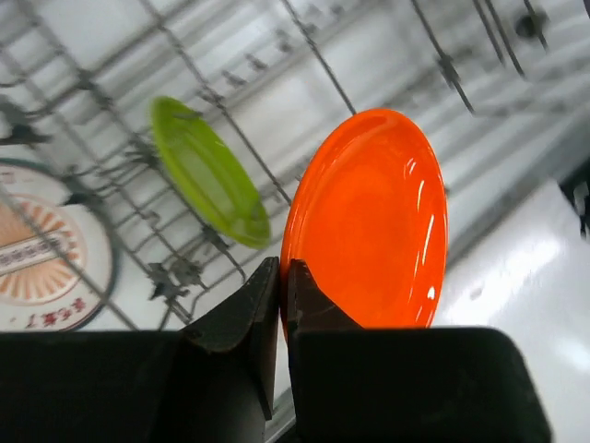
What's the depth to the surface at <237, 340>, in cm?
The surface at <237, 340> sits about 6.8 centimeters away.
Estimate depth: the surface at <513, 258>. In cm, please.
48.7 centimeters, roughly.
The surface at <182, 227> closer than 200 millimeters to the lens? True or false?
False.
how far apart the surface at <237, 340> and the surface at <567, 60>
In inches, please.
Roughly 21.2 inches in a straight line.
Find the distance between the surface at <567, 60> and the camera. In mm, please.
Looks like 429 millimeters.
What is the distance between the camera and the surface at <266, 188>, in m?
0.417 meters.
